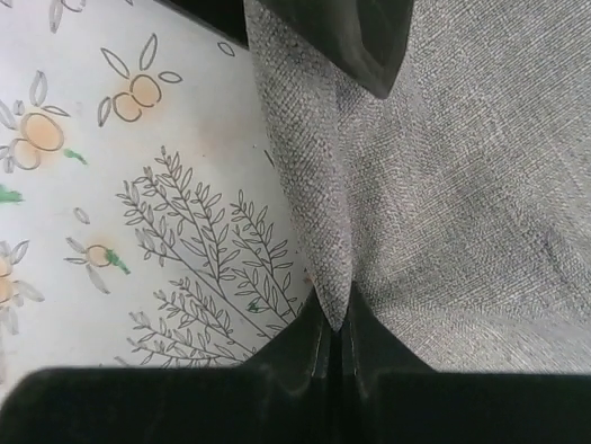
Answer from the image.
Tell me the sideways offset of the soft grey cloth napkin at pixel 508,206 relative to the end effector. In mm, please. Right 54 millimetres
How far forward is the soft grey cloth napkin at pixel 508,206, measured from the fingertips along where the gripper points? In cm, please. 1.6 centimetres
